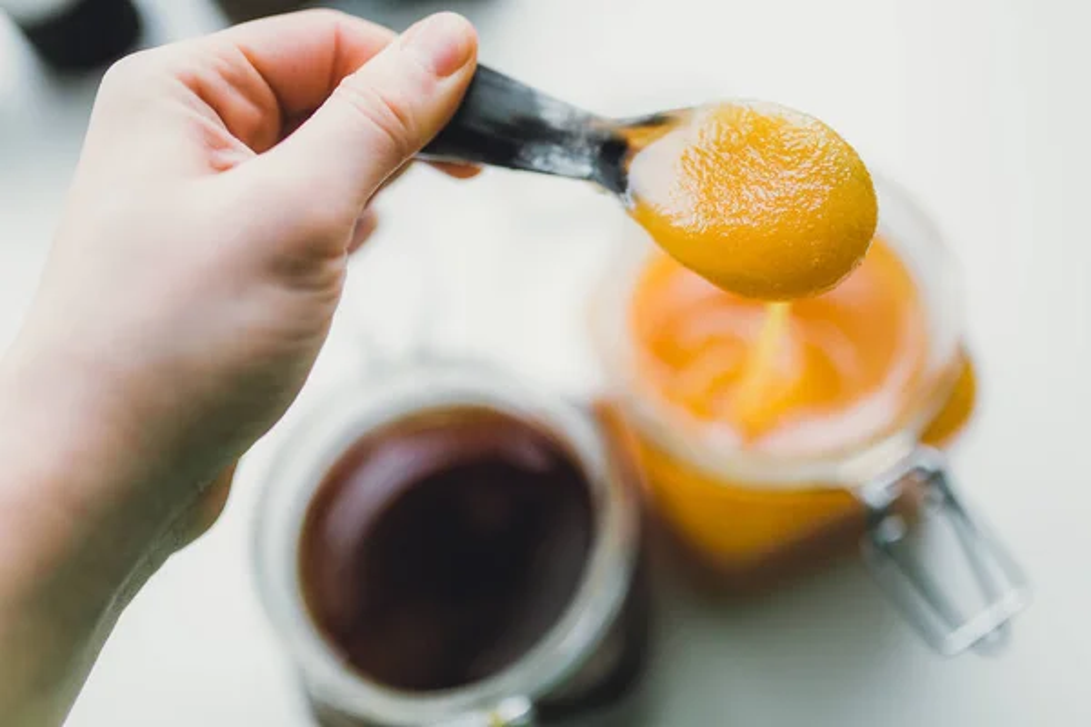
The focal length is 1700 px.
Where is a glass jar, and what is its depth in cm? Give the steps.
Pixel: (826, 482)
Edge pixels: (593, 333), (1022, 580)
Apparent size = √((1022 − 593)² + (580 − 333)²) = 495 px
Actual size ≈ 13.4 cm
Distance = focal length × actual size ÷ apparent size = 1700 × 13.4 ÷ 495 = 46.0 cm
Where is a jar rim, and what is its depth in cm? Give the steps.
Pixel: (795, 466)
Edge pixels: (617, 400), (959, 338)
Apparent size = √((959 − 617)² + (400 − 338)²) = 348 px
Actual size ≈ 9.3 cm
Distance = focal length × actual size ÷ apparent size = 1700 × 9.3 ÷ 348 = 45.4 cm
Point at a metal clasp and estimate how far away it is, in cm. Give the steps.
Pixel: (922, 577)
Edge pixels: (888, 471), (991, 649)
Apparent size = √((991 − 888)² + (649 − 471)²) = 206 px
Actual size ≈ 5.6 cm
Distance = focal length × actual size ÷ apparent size = 1700 × 5.6 ÷ 206 = 46.2 cm
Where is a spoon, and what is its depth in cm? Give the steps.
Pixel: (691, 179)
Edge pixels: (455, 113), (873, 233)
Apparent size = √((873 − 455)² + (233 − 113)²) = 435 px
Actual size ≈ 10.2 cm
Distance = focal length × actual size ÷ apparent size = 1700 × 10.2 ÷ 435 = 39.9 cm
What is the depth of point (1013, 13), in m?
0.56
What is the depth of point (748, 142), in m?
0.40
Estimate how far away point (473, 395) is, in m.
0.48
